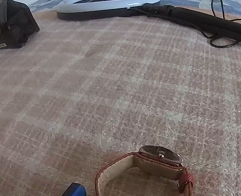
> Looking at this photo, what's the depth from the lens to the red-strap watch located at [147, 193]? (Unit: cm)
11.7 centimeters
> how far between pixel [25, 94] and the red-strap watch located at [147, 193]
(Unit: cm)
17.9 centimeters
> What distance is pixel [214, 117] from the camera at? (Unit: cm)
15.7 centimeters
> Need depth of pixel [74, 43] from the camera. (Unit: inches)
11.7 inches
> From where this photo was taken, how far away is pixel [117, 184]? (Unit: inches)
4.9 inches
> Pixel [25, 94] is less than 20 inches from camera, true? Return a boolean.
true
